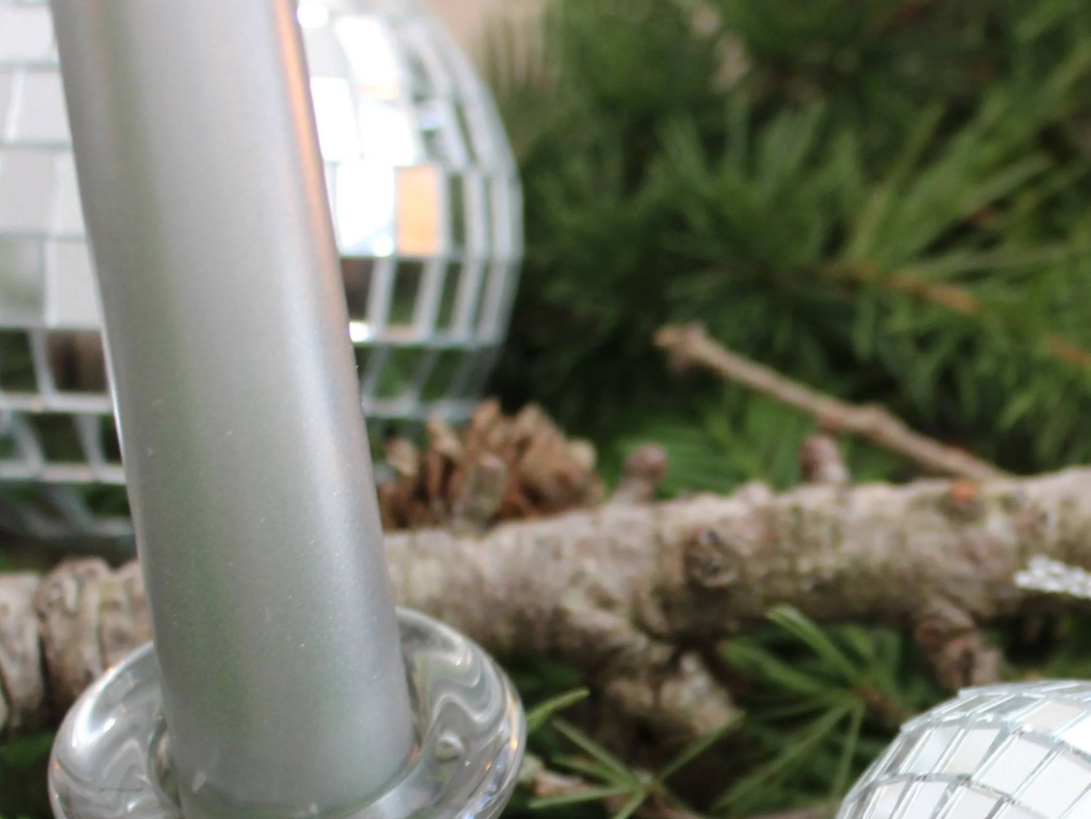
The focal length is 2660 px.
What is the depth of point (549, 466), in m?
0.297
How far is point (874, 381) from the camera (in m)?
0.347
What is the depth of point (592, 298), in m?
0.345
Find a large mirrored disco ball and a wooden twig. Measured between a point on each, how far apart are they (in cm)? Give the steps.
Large mirrored disco ball: pixel (25, 252), depth ~ 29.7 cm
Wooden twig: pixel (822, 405), depth ~ 30.8 cm
Offset in the image plane ~ 9.1 cm
Depth offset = 30.8 - 29.7 = 1.1 cm
Straight-line distance = sqrt(offset in the image plane**2 + depth offset**2) = sqrt(9.1**2 + 1.1**2) = 9.2 cm
